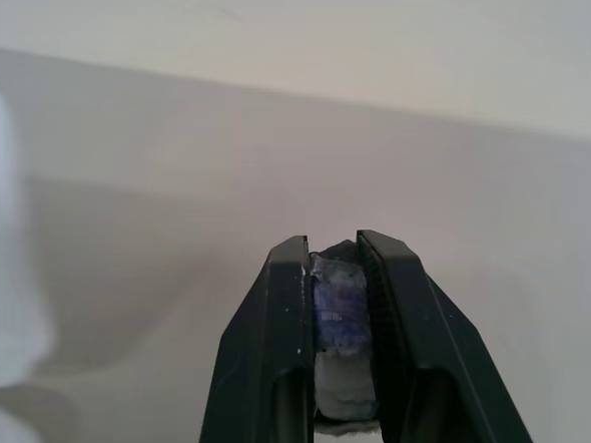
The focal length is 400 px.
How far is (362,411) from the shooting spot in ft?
0.22

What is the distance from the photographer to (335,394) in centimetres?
6.7

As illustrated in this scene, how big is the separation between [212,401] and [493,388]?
41mm

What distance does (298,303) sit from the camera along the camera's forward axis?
0.06m

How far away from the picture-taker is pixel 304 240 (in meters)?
0.08

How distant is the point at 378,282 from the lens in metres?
0.07

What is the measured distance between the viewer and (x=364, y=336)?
0.227 feet

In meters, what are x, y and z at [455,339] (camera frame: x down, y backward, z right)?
(0.018, -0.060, 0.025)

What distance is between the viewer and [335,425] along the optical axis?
6.6 centimetres

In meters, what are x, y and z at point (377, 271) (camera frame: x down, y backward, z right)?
(0.009, -0.071, 0.015)

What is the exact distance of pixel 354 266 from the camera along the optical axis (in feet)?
0.26

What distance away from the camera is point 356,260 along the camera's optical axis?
81 mm

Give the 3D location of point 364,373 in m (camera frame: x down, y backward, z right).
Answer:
(0.026, -0.068, 0.012)
